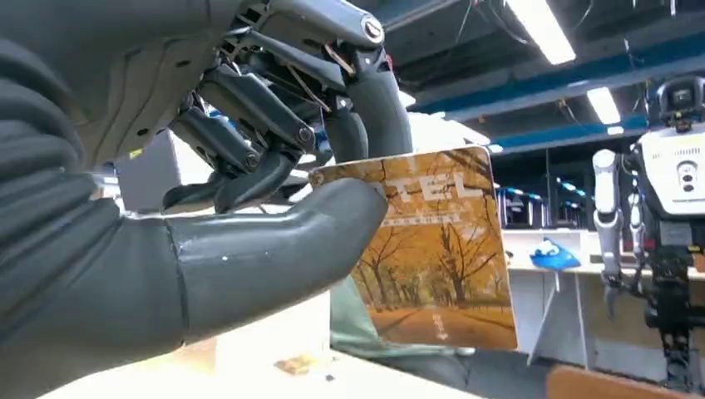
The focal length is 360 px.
The spot at pixel (554, 39) has a depth from the camera of 275 centimetres.
Of the spot at pixel (124, 170) and the spot at pixel (593, 76), the one nearer the lens is the spot at pixel (124, 170).
For the spot at pixel (534, 335) versus the spot at pixel (620, 66), the deeper object is the spot at pixel (620, 66).
The segment joining the spot at pixel (534, 335) and the spot at pixel (620, 66) has a length of 271 centimetres.
When the spot at pixel (653, 371) and the spot at pixel (347, 294) are compared by distance to the camera, the closer is the spot at pixel (347, 294).
